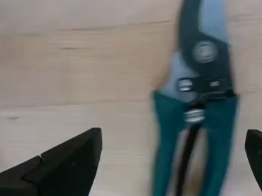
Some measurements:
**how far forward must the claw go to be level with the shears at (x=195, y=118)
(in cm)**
About 3.0 cm, forward only.

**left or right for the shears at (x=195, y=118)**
The shears at (x=195, y=118)? right.

